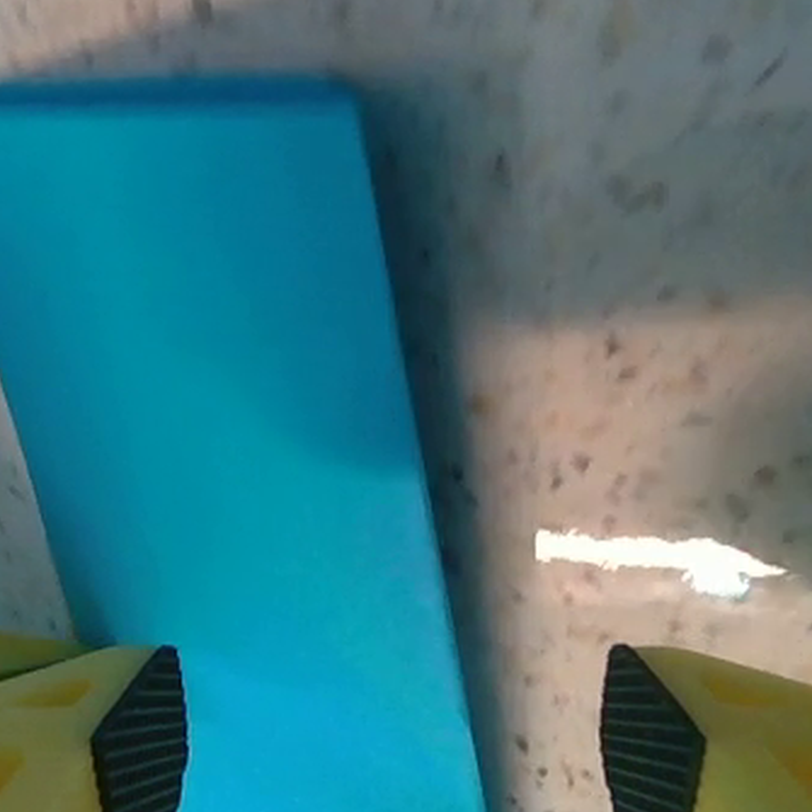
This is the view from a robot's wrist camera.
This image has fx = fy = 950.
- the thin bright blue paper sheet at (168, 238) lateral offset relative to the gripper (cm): left by 3
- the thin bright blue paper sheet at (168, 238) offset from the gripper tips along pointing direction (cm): 5
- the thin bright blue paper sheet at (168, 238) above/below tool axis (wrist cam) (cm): up by 3
